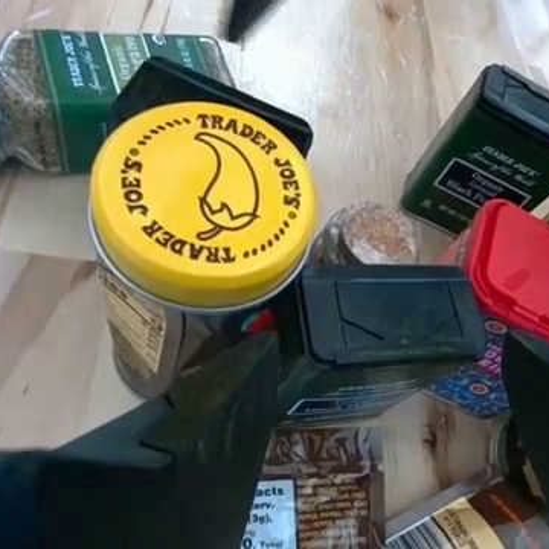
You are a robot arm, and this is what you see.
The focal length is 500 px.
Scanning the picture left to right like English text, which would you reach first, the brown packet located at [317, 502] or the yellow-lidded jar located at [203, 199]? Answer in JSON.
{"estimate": "the yellow-lidded jar"}
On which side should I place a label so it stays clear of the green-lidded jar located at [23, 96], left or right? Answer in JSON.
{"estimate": "right"}
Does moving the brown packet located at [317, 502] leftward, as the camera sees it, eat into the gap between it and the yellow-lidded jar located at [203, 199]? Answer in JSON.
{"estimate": "yes"}
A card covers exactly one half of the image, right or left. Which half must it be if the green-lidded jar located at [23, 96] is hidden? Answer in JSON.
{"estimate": "left"}
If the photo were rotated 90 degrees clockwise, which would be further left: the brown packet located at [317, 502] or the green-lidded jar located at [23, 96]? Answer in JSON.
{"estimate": "the brown packet"}
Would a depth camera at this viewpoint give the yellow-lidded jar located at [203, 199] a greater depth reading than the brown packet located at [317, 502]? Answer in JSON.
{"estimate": "no"}
